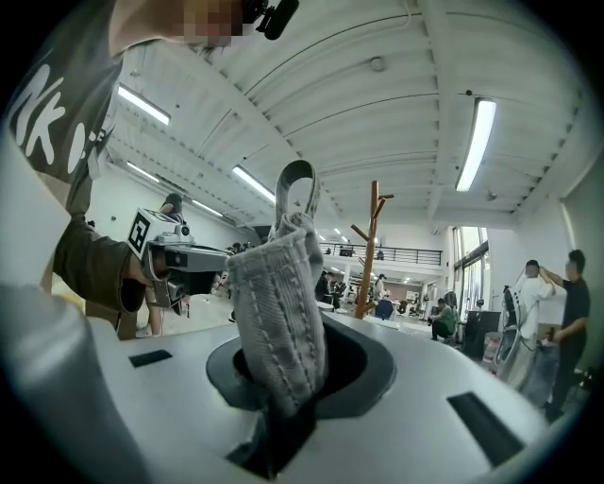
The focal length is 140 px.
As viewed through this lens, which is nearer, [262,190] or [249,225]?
[262,190]

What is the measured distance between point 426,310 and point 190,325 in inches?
337.14

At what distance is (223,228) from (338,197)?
4426mm

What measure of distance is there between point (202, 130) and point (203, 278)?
276.6 centimetres

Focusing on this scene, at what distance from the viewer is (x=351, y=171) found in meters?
2.01

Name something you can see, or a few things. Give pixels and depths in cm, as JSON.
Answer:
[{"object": "stand", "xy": [370, 247], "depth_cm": 54.8}]

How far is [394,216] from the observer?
2.58 meters

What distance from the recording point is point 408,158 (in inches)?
56.41

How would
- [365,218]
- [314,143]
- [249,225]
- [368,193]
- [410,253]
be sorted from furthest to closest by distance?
[410,253] → [249,225] → [365,218] → [368,193] → [314,143]

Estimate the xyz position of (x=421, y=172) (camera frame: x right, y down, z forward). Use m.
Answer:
(1.648, -0.950, 1.537)

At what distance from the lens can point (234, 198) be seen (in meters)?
3.93

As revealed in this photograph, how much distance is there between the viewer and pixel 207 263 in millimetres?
175

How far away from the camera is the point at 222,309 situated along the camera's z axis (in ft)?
9.16

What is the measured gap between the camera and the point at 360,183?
7.249 ft

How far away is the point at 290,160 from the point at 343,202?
142.1 centimetres

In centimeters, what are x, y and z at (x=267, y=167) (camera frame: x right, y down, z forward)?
(-65.0, -132.1, 237.9)

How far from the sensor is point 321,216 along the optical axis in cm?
347.1

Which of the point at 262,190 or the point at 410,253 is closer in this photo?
the point at 262,190
